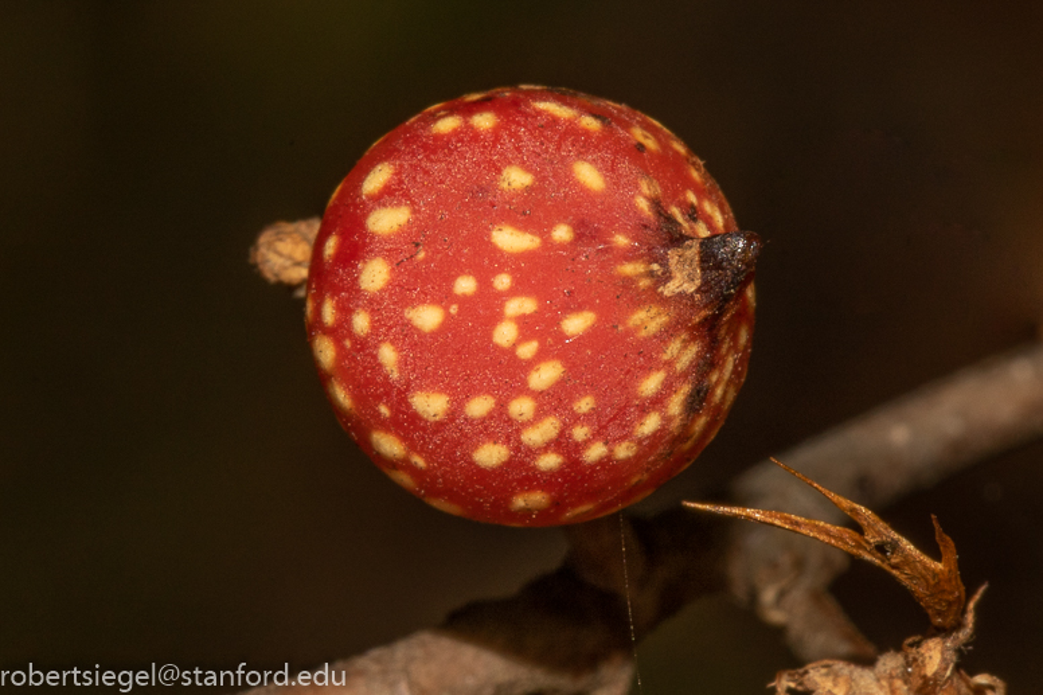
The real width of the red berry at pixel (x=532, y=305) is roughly 0.4 inches.
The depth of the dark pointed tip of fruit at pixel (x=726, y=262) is 1.1 inches.
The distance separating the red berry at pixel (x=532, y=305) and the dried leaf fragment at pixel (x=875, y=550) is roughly 0.4 inches.
